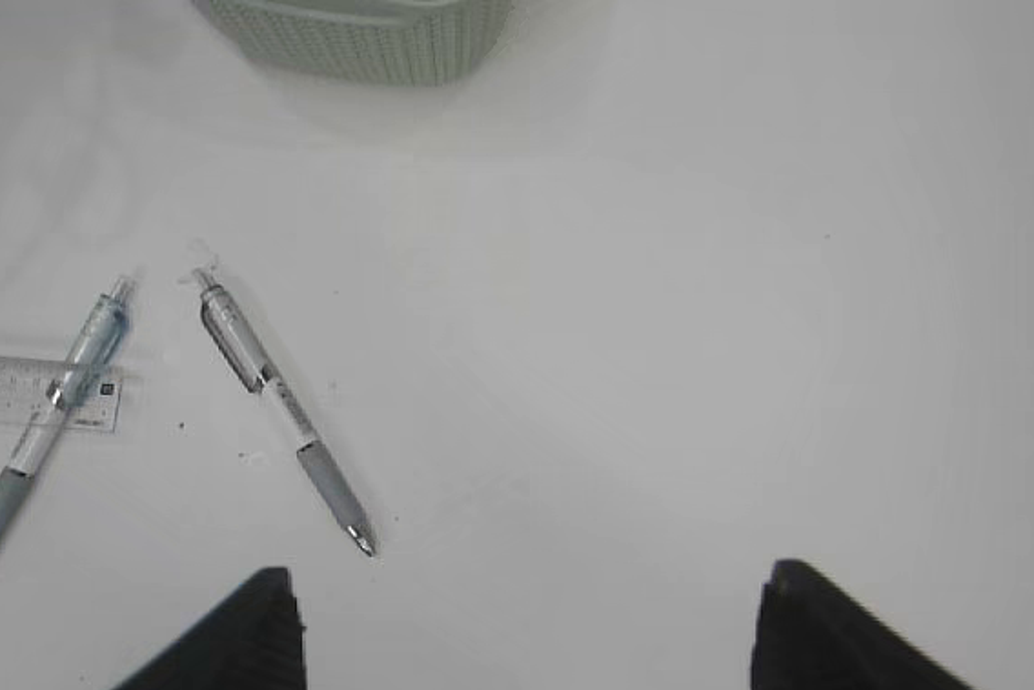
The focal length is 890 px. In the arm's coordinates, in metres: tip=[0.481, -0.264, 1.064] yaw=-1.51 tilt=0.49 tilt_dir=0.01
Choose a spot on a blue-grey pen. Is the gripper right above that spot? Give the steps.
Blue-grey pen: pixel (224, 319)
Where the gripper would land: (497, 496)
Offset right in the picture ~ -0.120 m
Offset up in the picture ~ 0.079 m
Picture right, in the arm's axes = (cos(yaw), sin(yaw)) = (cos(-1.51), sin(-1.51)) = (0.061, -0.998)
Picture up, in the arm's axes = (-sin(yaw), cos(yaw)) = (0.998, 0.061)
Move = offset right * picture right + offset up * picture up = -0.120 * (0.061, -0.998) + 0.079 * (0.998, 0.061) = (0.072, 0.125) m
Goal = tip + move = (0.481, -0.264) + (0.072, 0.125) = (0.553, -0.139) m
Length of the move = sqrt(0.072**2 + 0.125**2) = 0.144 m
Lined up (within 0.02 m)? 0.144 >= 0.02, so no
